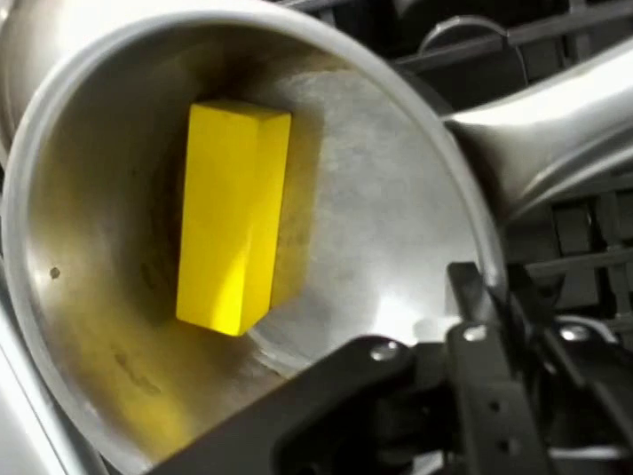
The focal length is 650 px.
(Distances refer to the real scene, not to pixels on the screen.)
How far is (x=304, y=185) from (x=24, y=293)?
0.094 metres

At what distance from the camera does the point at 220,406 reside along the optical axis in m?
0.236

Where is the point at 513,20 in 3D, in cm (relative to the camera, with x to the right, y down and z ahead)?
(12.2, -13.4, 39.3)

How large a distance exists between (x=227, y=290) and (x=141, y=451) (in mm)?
58

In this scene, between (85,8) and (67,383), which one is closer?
(67,383)

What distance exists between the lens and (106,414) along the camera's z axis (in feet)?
0.703

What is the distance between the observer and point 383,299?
9.02 inches

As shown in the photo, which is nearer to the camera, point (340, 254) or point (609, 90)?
point (609, 90)

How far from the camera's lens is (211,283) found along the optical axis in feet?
0.765

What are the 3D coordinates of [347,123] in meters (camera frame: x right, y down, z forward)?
(0.010, -0.037, 0.214)

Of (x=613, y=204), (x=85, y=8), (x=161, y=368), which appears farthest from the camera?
(x=613, y=204)

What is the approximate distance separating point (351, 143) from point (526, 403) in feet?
0.436

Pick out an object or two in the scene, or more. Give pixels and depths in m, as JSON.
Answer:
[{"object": "yellow block", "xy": [230, 218], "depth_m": 0.221}]

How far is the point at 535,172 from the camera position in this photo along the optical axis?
6.49 inches

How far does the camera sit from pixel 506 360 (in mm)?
116

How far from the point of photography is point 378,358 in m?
0.117

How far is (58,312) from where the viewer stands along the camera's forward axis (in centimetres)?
22.0

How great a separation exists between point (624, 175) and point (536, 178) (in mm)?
261
